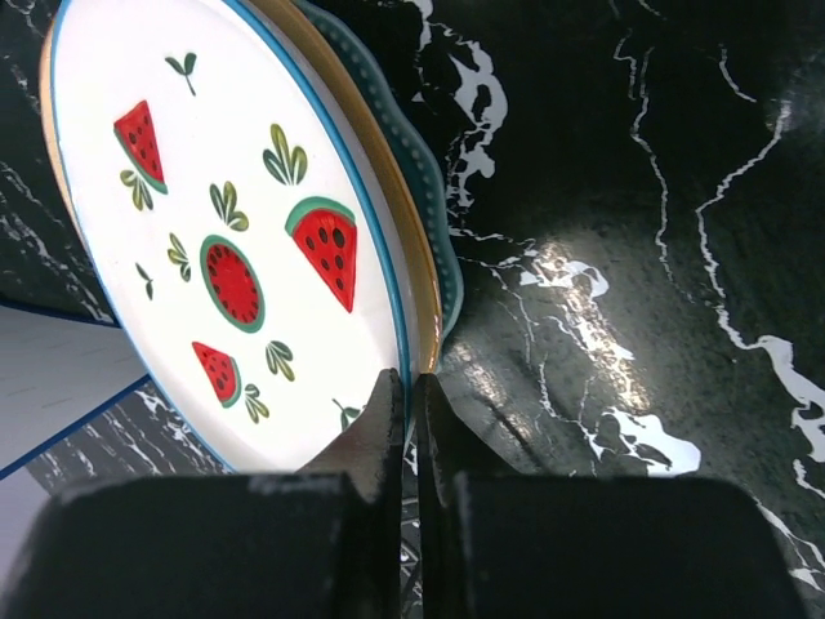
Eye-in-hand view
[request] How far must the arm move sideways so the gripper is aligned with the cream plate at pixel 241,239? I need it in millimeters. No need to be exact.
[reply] About 61 mm to the left, I think.
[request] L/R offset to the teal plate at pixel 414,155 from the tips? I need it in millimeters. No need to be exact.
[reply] Looks like 1 mm to the right.
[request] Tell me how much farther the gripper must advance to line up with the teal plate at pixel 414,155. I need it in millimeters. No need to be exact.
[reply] Something like 42 mm.
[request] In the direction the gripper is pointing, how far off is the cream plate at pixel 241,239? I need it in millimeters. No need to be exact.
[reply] Around 56 mm forward.
